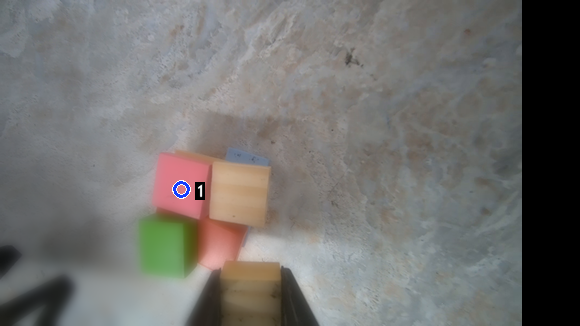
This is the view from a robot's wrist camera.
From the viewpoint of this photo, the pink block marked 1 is 10.0 cm away.
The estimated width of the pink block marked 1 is 3.2 cm.
